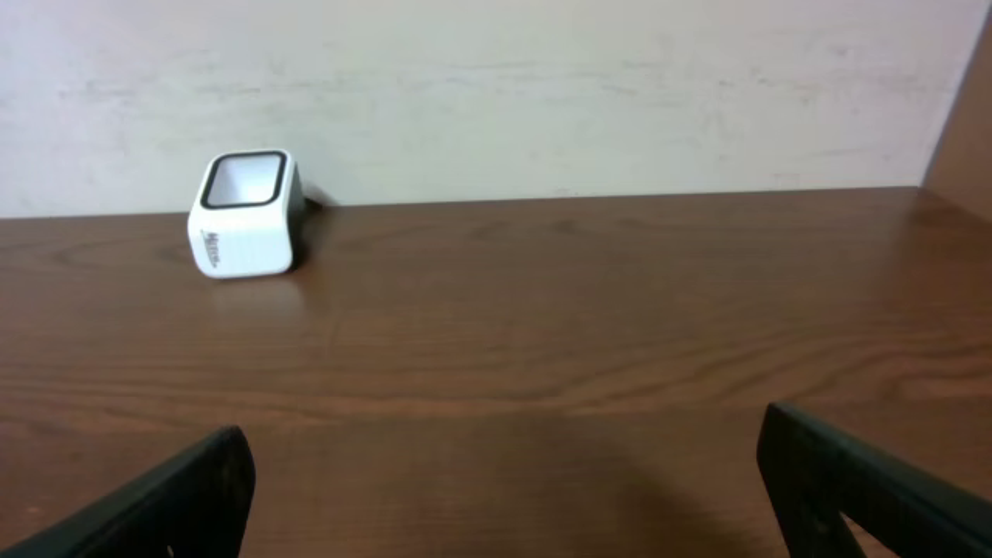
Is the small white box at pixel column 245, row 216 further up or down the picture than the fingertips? The small white box at pixel column 245, row 216 is further up in the picture.
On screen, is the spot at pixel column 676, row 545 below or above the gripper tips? In the picture, the spot at pixel column 676, row 545 is below the gripper tips.
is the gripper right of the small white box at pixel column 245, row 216 yes
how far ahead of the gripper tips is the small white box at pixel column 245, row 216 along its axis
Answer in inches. It's 14.1 in.
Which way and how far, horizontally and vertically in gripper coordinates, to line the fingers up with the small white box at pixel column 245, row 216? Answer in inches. Shift 8.8 in left and 2.6 in down.
